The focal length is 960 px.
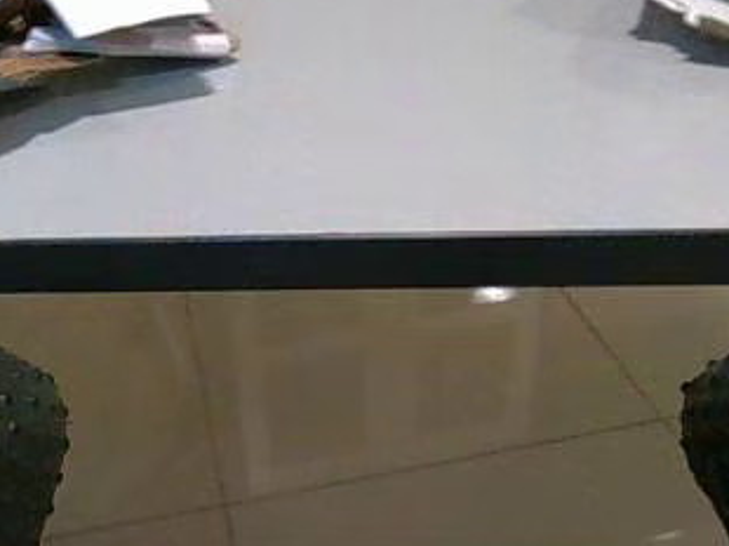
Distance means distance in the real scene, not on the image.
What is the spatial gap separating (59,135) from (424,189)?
4.20 inches

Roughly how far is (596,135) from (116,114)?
0.136 meters

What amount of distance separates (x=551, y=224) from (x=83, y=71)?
6.52 inches

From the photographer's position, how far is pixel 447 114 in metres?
0.272

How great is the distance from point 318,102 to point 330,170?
41mm

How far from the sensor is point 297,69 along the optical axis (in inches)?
11.87

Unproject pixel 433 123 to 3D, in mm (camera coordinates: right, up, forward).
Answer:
(19, 41, 268)

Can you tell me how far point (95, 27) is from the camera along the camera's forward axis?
269mm

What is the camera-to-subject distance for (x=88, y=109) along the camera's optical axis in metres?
0.282

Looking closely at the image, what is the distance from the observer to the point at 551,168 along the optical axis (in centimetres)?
24.5

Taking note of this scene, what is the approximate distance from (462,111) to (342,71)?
0.046m

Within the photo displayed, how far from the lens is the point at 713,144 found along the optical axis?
0.833 ft

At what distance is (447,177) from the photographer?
0.241 metres

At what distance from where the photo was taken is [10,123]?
275 millimetres

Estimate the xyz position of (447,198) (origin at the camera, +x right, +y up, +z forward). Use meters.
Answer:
(0.020, 0.018, 0.234)

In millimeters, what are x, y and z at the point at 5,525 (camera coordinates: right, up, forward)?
(-32, -23, 83)

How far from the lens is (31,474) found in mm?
89
